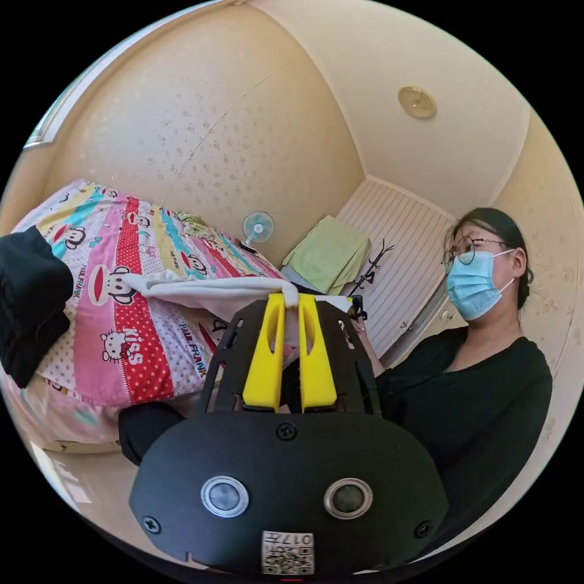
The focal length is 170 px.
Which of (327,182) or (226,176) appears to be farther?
(327,182)

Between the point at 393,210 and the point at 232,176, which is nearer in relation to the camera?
the point at 232,176

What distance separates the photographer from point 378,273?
3.34 m

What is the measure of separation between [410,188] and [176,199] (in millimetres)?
4331

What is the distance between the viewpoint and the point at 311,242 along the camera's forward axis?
357.7cm

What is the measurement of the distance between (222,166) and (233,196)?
1.588 ft

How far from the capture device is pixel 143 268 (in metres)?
0.69

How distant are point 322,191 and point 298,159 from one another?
96.2cm

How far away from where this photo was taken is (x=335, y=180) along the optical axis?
9.906 feet

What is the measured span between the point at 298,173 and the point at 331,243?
1.53 m

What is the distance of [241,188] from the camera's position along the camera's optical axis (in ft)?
6.94

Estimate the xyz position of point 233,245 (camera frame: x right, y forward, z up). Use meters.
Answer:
(-0.838, 2.243, 0.728)

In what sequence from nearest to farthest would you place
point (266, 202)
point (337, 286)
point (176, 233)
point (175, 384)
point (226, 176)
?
point (175, 384) → point (176, 233) → point (226, 176) → point (266, 202) → point (337, 286)

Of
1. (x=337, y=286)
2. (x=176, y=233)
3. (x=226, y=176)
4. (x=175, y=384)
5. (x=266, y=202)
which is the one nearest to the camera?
(x=175, y=384)

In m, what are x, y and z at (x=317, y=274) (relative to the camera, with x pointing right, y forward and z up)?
(0.479, 3.483, 0.473)

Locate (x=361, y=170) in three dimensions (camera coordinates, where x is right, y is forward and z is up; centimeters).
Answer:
(157.3, 318.6, 297.4)

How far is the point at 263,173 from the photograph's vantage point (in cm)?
213.0

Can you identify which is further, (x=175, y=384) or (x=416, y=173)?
(x=416, y=173)

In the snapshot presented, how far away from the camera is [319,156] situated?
2379 mm

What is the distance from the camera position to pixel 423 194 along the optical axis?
2615 mm

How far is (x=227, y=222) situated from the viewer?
235.0 centimetres

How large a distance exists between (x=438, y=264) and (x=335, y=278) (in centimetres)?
219.8

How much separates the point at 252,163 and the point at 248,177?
0.22m
